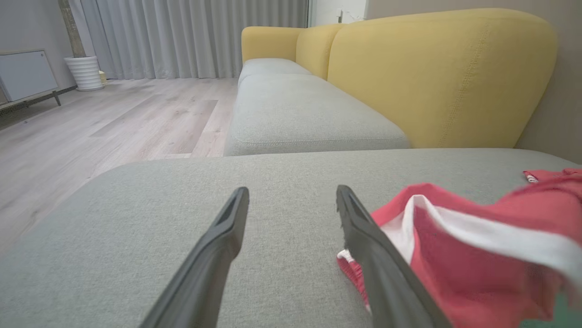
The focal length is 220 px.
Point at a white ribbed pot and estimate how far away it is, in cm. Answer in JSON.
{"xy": [83, 66], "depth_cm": 246.9}
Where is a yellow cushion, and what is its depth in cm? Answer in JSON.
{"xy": [449, 69], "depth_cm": 57.9}
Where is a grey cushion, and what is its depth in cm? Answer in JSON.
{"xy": [89, 267], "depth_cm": 22.0}
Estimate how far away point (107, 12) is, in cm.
283.9
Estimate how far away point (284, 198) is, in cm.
31.0
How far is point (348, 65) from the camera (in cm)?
120.7
